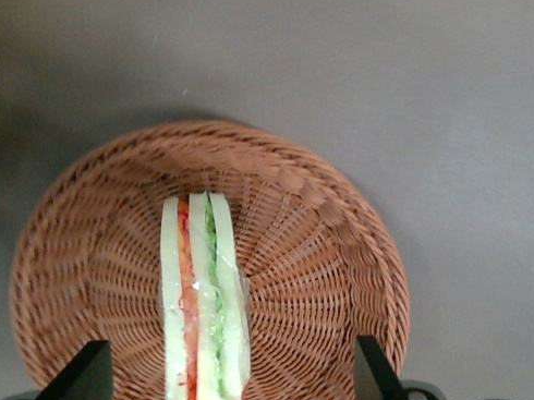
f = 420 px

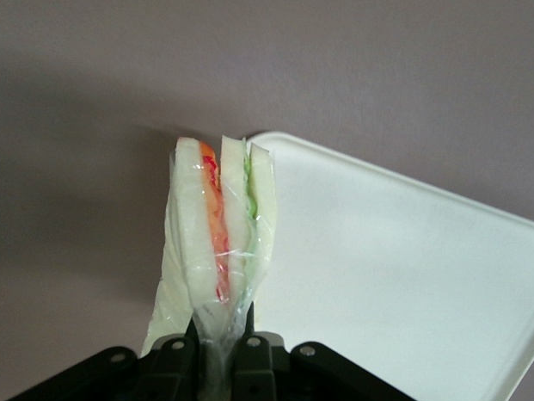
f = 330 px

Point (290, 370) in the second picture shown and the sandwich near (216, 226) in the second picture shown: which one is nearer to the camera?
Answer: point (290, 370) in the second picture shown
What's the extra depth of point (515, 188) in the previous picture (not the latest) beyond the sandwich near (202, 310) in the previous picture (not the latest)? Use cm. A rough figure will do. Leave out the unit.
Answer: 6
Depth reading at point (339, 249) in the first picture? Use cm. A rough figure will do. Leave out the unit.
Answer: 34
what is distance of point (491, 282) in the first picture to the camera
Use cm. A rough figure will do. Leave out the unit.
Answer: 34
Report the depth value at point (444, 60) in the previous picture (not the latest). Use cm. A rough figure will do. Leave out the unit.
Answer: 31
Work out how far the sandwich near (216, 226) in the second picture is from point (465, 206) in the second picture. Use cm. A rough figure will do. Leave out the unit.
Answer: 25
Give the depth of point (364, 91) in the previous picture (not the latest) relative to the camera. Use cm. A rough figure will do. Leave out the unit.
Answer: 32
